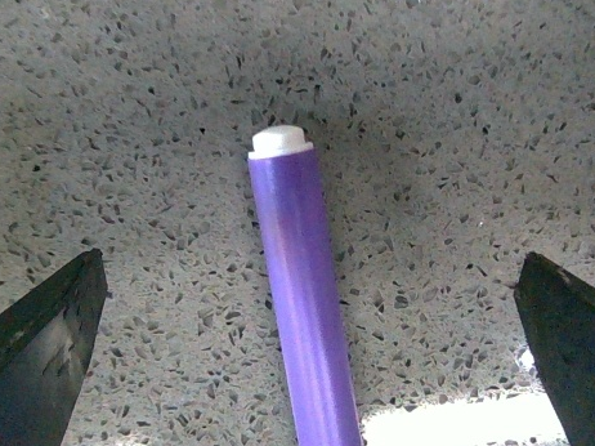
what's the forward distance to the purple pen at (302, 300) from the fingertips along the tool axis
0.009 metres ahead.
